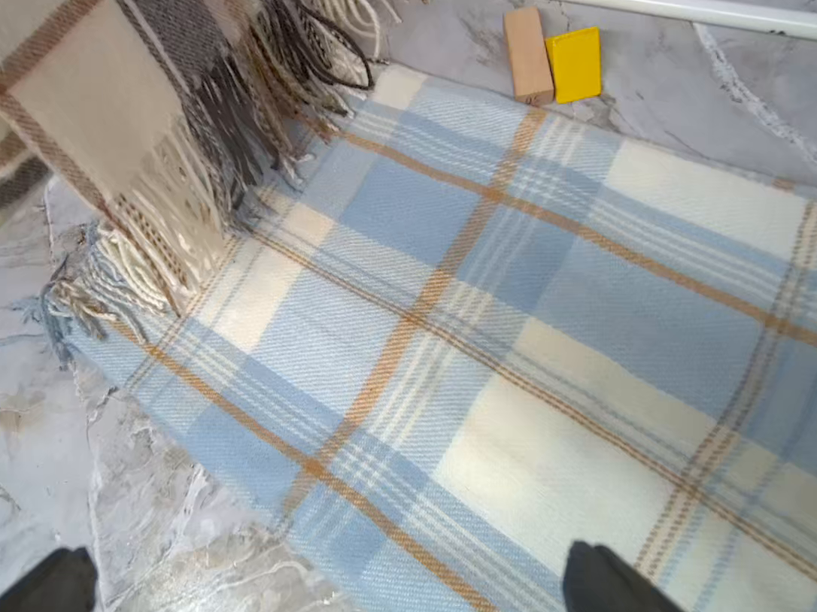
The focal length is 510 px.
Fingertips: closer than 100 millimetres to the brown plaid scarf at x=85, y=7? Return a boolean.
False
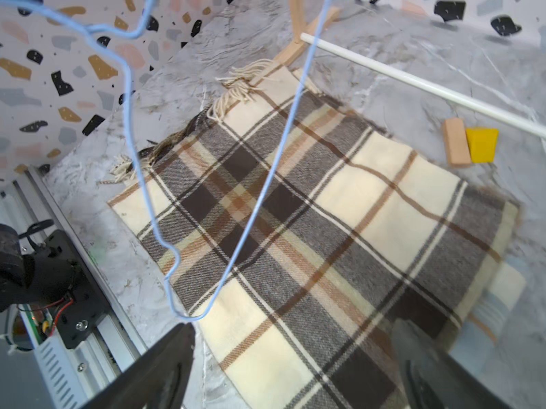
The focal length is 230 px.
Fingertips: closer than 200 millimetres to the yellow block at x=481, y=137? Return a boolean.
False
